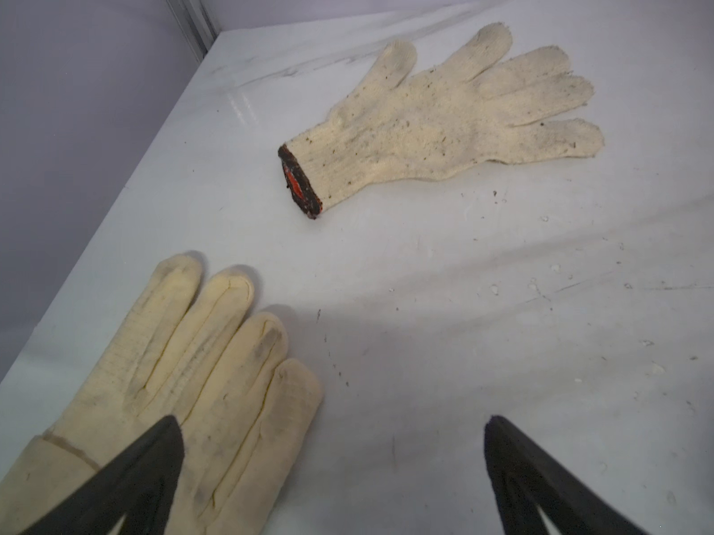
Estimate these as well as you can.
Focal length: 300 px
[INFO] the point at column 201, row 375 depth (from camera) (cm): 15.8
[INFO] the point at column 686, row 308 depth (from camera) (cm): 14.8
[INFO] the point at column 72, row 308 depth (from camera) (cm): 20.4
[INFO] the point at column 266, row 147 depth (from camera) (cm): 24.6
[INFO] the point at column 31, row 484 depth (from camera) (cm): 14.4
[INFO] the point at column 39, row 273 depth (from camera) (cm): 21.9
